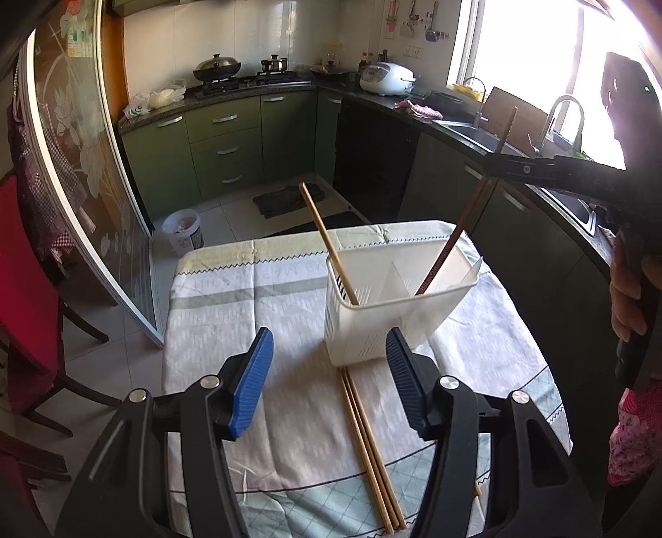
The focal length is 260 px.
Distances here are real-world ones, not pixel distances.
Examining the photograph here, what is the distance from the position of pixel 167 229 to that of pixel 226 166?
1.833 feet

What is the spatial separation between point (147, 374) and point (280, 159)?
155.9 cm

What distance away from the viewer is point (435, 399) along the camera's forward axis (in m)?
0.07

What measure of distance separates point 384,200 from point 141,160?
145.1cm

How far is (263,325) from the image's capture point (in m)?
0.35

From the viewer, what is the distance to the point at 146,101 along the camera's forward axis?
0.99 m

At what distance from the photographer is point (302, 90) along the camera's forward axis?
132.2 centimetres

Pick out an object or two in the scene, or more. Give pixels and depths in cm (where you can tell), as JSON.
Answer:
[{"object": "dark brown chopstick", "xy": [463, 219]}, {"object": "white bucket", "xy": [184, 232], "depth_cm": 121.7}, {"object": "cloth-covered table", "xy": [247, 310], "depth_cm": 36.1}, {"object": "white slotted utensil holder", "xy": [392, 301], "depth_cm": 19.7}, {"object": "light chopstick", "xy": [327, 239]}]

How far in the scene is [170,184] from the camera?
1.33 metres

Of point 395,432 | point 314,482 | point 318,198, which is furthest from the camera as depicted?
point 318,198

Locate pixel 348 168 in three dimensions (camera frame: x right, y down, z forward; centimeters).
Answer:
(12.0, -63.8, 148.8)

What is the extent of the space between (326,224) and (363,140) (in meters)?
0.57

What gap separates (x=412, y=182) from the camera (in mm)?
1092

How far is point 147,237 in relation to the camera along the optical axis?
1352 millimetres

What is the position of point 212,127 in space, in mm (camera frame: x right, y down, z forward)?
(-689, -855, 1225)

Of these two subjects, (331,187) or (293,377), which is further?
(331,187)

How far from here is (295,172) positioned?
1809mm

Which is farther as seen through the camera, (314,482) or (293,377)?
(293,377)
